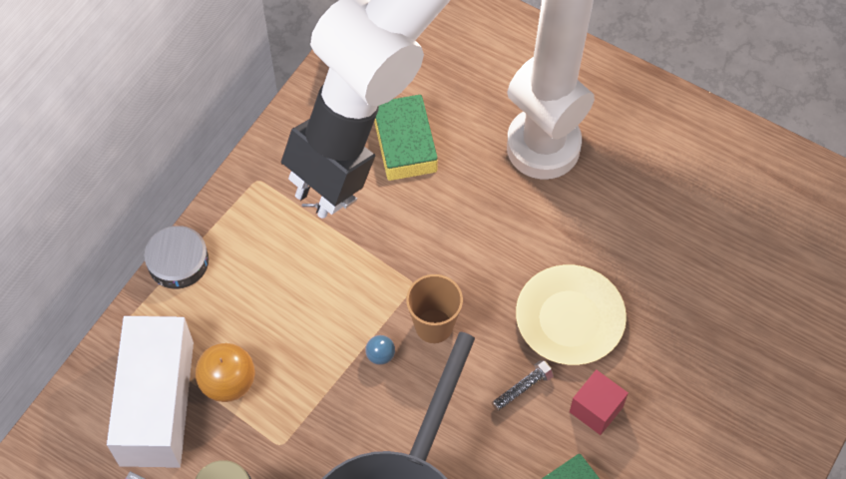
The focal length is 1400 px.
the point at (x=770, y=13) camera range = 332 centimetres
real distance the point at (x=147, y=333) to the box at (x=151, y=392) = 8 centimetres
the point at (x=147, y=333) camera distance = 181 centimetres
